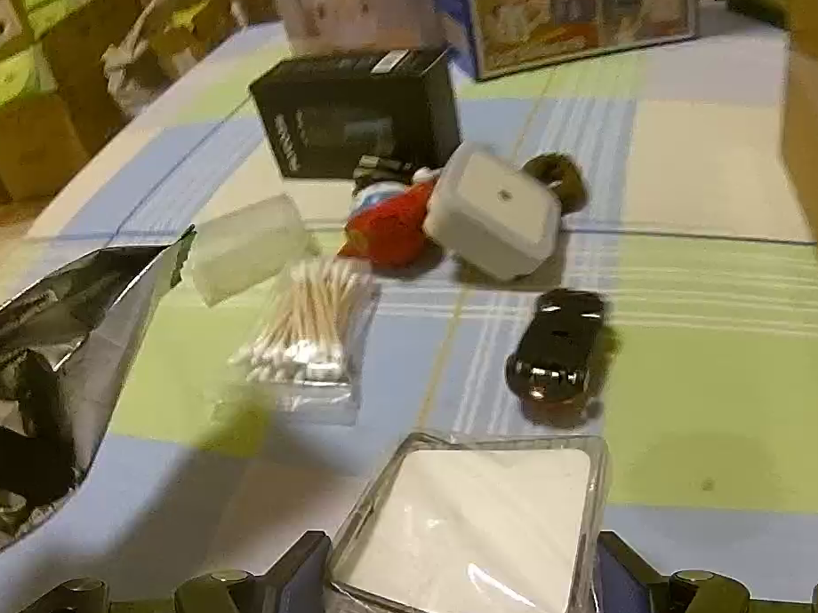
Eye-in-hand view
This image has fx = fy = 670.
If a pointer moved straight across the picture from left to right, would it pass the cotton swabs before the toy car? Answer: yes
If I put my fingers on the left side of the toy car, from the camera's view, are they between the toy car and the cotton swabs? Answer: yes
